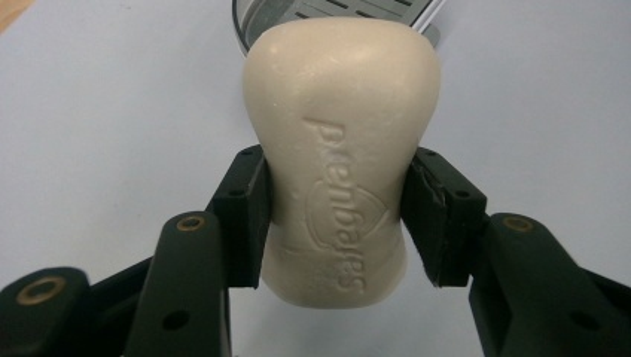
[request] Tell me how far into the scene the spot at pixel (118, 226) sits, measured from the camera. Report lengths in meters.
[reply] 0.197 meters
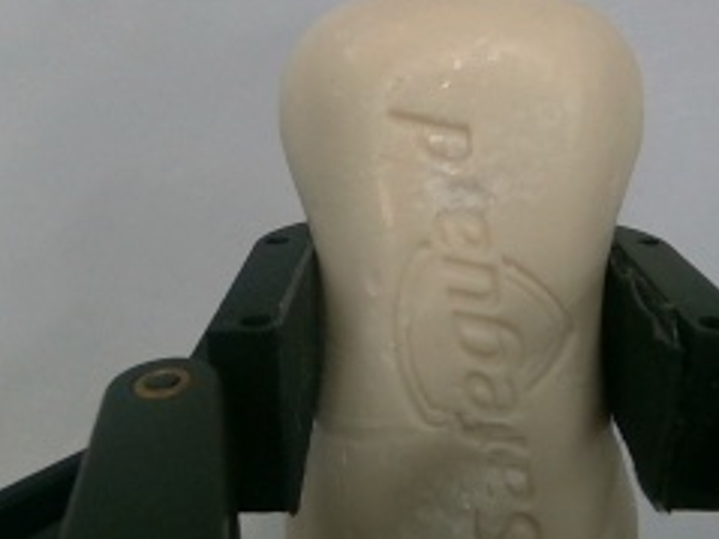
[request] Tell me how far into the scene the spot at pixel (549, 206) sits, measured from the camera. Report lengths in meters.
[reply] 0.086 meters
